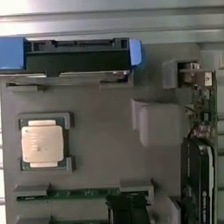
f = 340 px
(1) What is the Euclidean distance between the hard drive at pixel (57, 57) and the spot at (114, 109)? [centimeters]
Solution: About 16.0cm
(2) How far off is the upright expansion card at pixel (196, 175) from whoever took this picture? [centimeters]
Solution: About 31.0cm
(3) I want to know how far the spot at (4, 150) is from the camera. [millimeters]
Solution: About 371mm
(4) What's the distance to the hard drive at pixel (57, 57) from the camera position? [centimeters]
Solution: About 22.0cm
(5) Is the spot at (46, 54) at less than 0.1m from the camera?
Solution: No
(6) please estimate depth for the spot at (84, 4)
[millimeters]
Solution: About 371mm
